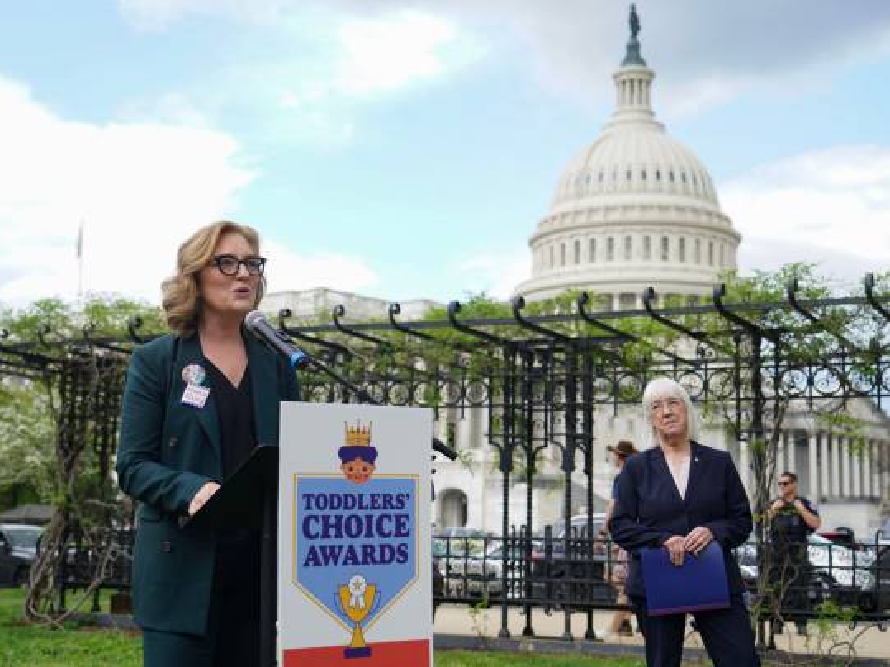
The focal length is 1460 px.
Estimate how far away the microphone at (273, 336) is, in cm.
412.5
